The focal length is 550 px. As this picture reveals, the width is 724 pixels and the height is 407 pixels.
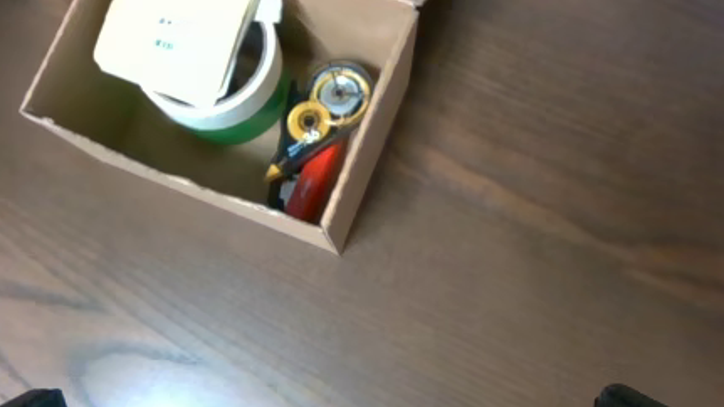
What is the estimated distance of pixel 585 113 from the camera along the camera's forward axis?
1.288 ft

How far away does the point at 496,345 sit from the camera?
1.178 ft

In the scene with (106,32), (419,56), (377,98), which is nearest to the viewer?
(377,98)

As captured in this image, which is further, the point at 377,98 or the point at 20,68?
the point at 20,68

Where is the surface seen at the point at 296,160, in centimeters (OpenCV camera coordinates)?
(-4.3, -2.7, 35.5)

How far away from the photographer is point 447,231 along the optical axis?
37.7 centimetres

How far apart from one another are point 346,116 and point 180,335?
187 millimetres

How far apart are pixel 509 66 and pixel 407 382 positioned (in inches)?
9.17

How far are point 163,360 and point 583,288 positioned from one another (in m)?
0.287

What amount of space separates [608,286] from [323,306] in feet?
0.619

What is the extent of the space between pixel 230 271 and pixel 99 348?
10.7cm

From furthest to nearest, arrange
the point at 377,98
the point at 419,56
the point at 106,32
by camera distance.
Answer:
the point at 419,56 → the point at 106,32 → the point at 377,98

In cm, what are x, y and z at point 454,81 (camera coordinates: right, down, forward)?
(6.6, -8.7, 40.1)

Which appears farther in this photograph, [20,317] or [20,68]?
[20,68]

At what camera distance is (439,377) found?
356mm

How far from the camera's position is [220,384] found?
0.358 metres

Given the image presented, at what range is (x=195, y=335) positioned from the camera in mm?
366

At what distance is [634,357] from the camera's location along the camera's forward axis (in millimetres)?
355

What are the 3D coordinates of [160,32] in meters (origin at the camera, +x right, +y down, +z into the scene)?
(-0.115, -0.097, 0.308)

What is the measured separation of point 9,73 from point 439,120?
0.335 m

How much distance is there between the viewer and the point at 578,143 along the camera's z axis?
1.272 ft

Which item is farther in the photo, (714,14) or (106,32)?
(714,14)

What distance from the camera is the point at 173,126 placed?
39.9 cm
